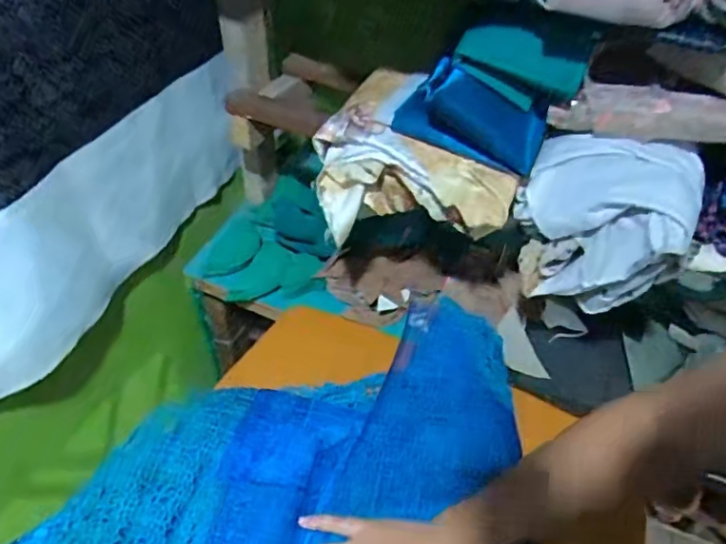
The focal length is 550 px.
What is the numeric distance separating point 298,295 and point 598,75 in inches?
20.43

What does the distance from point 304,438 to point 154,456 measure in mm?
139

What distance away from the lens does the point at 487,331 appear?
63.7 cm

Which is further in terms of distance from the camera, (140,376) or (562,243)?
(140,376)

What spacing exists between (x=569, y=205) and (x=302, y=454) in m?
0.375

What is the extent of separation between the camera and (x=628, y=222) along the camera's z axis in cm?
56.6

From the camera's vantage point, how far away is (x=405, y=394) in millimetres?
539

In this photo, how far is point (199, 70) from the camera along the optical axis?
2.719 ft

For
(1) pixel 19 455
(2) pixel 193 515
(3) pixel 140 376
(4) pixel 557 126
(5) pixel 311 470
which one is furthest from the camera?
(3) pixel 140 376

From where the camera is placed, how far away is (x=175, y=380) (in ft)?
3.516

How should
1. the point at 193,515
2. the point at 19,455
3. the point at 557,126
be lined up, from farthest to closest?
the point at 19,455, the point at 557,126, the point at 193,515

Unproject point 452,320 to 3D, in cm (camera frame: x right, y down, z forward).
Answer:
(10.1, 5.4, 62.4)

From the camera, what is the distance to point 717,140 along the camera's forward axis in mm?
556

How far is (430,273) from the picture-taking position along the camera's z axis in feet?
2.969

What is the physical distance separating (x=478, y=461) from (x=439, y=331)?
0.148 m

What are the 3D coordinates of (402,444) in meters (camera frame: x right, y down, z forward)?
(0.036, 0.160, 0.513)

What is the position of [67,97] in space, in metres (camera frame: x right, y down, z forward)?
(-0.343, -0.203, 0.661)

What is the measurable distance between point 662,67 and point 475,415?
0.391 metres

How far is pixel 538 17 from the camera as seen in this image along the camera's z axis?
54.7cm

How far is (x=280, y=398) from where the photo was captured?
59.8cm

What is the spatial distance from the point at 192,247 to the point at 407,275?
1.413 ft

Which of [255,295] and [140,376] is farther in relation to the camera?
[140,376]

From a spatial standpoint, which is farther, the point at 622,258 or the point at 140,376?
the point at 140,376
